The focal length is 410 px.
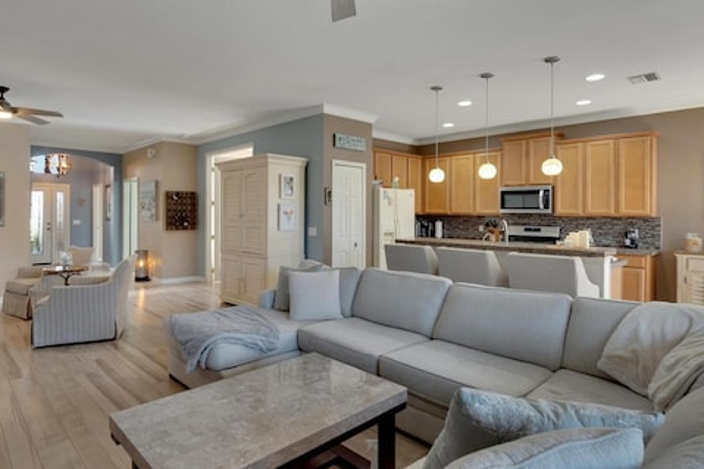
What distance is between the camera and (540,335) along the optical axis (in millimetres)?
2605

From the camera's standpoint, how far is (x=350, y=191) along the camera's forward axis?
228 inches

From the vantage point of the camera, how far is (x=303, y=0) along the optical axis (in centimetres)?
259

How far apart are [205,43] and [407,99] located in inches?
105

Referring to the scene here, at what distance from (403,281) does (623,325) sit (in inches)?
56.7

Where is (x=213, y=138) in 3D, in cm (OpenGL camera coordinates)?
(-255, 176, -727)

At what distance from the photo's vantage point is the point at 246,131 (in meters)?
6.54

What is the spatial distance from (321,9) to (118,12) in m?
1.41

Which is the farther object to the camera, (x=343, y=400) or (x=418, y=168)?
(x=418, y=168)

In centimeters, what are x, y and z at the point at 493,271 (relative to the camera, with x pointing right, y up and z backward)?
(133, -34, -408)

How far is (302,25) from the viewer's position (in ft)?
9.68

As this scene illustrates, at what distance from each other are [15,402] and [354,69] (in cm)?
388

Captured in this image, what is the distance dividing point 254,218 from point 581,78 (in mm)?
4088

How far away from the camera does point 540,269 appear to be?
3.70 metres

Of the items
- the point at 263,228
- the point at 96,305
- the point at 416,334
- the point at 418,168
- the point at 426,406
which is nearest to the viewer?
the point at 426,406

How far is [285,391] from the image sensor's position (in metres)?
2.09

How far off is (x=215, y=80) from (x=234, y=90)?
1.27ft

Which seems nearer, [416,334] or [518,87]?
[416,334]

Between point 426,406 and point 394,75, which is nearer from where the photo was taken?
point 426,406

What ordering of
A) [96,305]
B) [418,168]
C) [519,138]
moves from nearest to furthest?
[96,305] < [519,138] < [418,168]

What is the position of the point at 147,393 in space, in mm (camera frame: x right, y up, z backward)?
(-1535, -1181, -3014)

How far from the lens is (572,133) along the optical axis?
6347mm

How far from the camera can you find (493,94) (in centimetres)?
492
